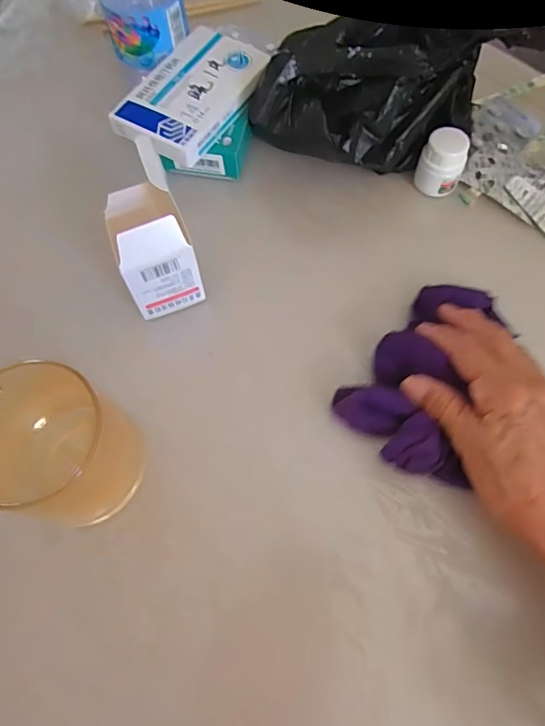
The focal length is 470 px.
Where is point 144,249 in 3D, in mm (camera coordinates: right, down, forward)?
(-83, -74, 302)

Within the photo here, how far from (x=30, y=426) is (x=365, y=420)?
22.3cm

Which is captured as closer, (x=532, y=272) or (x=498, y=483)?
(x=498, y=483)

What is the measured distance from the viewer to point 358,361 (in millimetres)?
350

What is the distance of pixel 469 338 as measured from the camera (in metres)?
0.304

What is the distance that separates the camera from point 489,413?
27.2 cm

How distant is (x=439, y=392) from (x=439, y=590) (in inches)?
4.87

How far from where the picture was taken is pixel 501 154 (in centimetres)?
40.5

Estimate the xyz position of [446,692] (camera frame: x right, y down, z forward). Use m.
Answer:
(0.101, 0.192, 0.271)

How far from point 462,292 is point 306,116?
175mm

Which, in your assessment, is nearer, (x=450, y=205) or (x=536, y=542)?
(x=536, y=542)

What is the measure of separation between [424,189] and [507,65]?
0.635 ft

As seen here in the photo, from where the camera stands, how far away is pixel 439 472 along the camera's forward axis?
0.979ft

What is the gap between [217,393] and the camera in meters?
0.345

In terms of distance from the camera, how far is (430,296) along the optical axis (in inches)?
13.76

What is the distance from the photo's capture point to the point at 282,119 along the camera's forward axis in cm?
36.0

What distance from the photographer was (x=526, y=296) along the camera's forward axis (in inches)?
14.31

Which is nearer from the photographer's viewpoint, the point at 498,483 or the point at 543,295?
the point at 498,483

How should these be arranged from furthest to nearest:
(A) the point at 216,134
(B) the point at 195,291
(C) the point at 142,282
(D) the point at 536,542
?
(A) the point at 216,134, (B) the point at 195,291, (C) the point at 142,282, (D) the point at 536,542

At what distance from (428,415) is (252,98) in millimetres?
307

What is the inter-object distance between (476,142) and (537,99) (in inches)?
3.48

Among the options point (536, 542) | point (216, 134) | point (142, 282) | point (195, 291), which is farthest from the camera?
point (216, 134)

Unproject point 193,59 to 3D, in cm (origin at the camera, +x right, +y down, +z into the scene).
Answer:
(-7.0, -26.7, 40.9)
